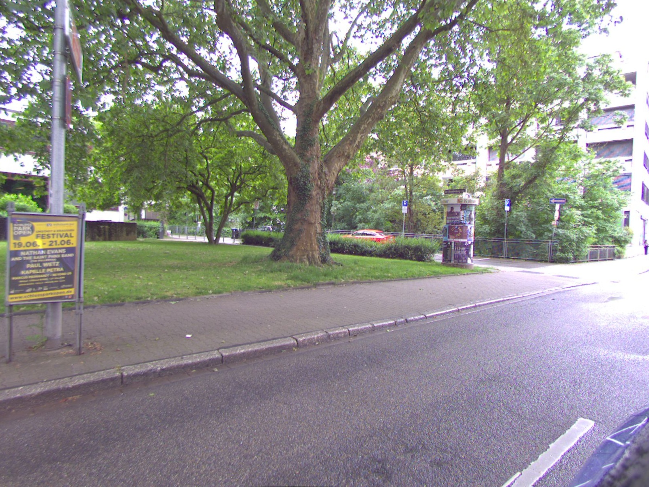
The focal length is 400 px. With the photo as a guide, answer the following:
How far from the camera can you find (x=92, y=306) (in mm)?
6455

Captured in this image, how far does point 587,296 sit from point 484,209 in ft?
54.6

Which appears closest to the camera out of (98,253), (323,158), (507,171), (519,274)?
(323,158)

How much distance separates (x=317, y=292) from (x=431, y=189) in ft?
107

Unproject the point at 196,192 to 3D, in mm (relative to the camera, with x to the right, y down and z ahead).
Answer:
(-8031, -3089, 24759)

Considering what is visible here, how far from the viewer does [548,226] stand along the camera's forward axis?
82.3ft

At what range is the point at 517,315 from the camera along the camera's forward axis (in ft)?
27.5

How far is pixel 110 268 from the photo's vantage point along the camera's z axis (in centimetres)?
1073

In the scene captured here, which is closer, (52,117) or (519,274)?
(52,117)

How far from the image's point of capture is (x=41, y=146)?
12871 millimetres

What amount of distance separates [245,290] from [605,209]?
108 ft

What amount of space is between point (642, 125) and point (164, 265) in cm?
4490

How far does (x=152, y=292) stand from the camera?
747 cm

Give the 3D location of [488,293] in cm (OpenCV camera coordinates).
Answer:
(423, 123, 1081)

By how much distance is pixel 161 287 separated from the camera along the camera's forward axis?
7.89 meters

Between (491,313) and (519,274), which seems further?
(519,274)

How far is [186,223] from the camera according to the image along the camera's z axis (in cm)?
5100

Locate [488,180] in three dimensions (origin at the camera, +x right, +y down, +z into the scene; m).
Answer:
(13.81, -5.16, 35.21)

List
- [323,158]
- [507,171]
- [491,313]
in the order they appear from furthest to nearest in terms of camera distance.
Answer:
[507,171]
[323,158]
[491,313]

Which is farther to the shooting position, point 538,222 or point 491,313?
point 538,222

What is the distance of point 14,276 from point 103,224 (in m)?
23.4

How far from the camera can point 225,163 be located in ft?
79.9

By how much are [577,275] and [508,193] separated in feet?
36.1
